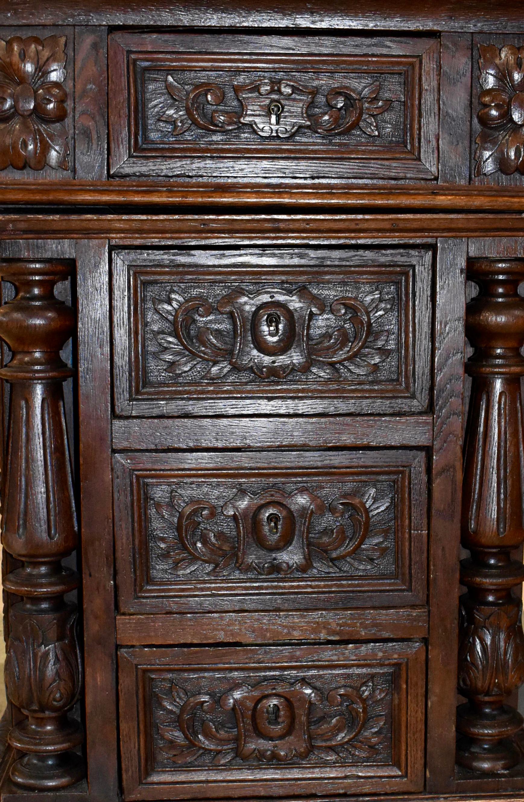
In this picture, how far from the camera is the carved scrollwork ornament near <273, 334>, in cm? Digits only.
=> 119.7
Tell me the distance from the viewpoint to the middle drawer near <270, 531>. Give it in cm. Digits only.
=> 121.8
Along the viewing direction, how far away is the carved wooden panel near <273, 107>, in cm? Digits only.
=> 117.6
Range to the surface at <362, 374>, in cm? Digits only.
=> 121.4
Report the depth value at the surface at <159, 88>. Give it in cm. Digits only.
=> 117.5
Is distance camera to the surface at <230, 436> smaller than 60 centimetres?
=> no
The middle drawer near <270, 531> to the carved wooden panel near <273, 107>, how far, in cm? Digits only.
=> 39.6
